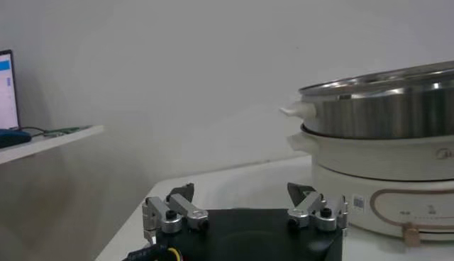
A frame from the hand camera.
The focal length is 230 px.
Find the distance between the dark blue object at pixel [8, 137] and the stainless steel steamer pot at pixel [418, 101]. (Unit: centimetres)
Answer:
That's roughly 68.0 cm.
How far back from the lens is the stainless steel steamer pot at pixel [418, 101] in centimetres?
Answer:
Depth: 26.6 cm.
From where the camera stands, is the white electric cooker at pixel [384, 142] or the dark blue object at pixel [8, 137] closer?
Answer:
The white electric cooker is closest.
